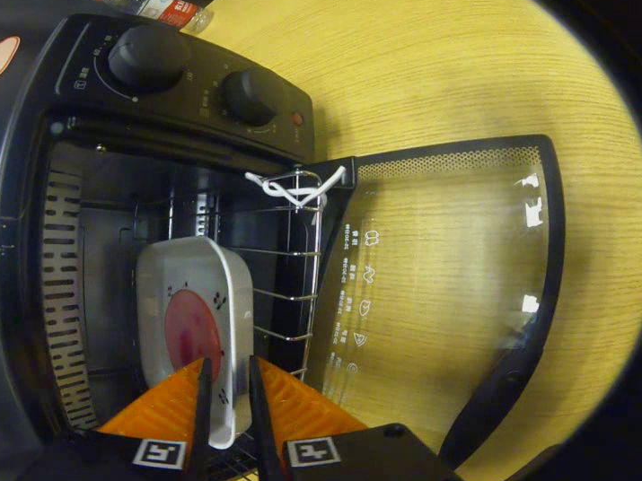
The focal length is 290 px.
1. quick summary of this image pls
A gripper with orange fingers reaches into a black toaster oven with its glass door open, where a pale tray sits, on a light wood-grain surface.
2. What's the camera's distance to the black toaster oven near x=180, y=107 in mm?
108
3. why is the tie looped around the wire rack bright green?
It isn't green, the tie on the rack is white.
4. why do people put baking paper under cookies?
It stops them sticking and makes cleanup easier.
5. Along the viewing direction, how far away is pixel x=145, y=69 in mm?
84
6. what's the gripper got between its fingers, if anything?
It looks to have the edge of a pale rectangular tray with a red oval on its base.
